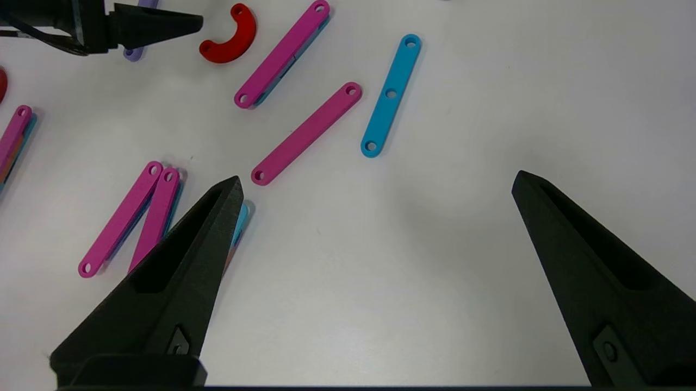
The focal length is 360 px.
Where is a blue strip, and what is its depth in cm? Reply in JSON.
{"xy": [409, 45], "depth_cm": 31.9}
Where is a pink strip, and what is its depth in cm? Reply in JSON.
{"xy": [334, 107], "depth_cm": 31.6}
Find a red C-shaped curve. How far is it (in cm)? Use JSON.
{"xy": [225, 52], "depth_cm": 35.6}
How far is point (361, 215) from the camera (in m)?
0.30
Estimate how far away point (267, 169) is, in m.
0.32
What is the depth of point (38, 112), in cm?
40.8
